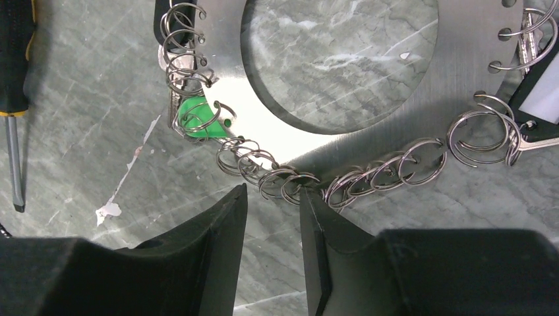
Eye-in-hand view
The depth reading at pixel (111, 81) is 18.0 cm.
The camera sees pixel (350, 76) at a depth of 13.2 cm.
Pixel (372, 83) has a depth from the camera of 12.9 cm.
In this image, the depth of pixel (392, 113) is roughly 12.7 cm.
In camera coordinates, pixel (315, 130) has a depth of 14.3 cm.
